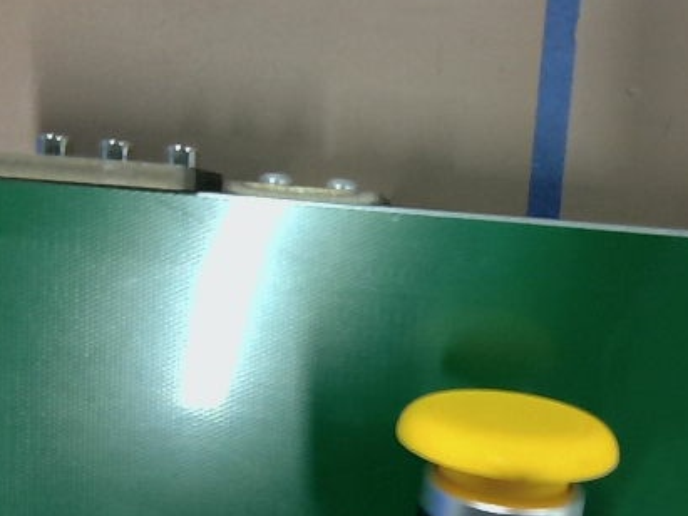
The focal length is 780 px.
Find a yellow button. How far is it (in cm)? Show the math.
Pixel: (504, 448)
Endpoints: (401, 439), (618, 456)
Size in pixels = √((618 - 401)² + (456 - 439)²) = 218 px
True size ≈ 4.0 cm
Depth = focal length × true size / size in pixels = 780 × 4.0 / 218 = 14.3 cm
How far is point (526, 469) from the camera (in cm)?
13.4
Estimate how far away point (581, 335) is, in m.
0.17
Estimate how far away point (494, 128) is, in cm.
23.4
